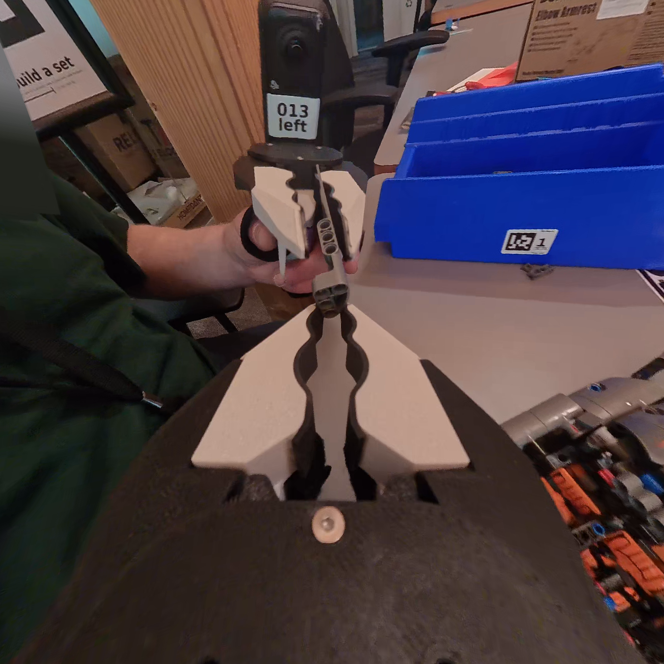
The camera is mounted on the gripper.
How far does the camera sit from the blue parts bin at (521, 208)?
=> 249 millimeters
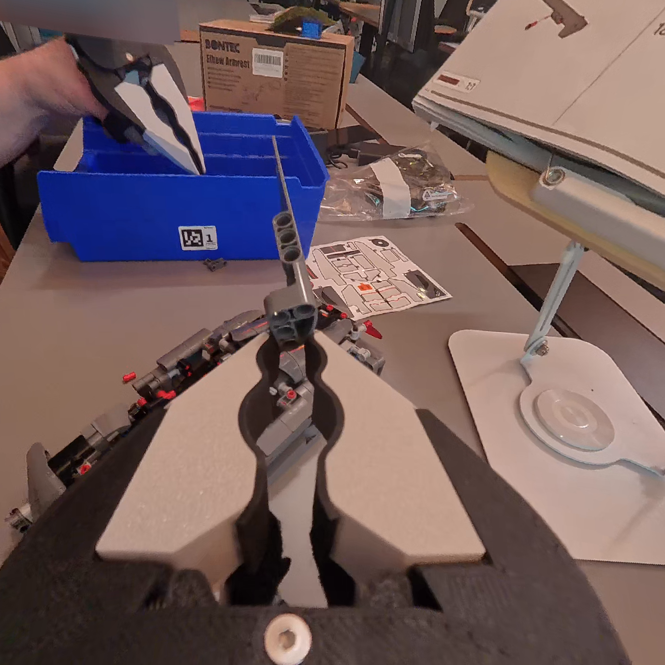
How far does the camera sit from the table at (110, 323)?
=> 362 millimeters
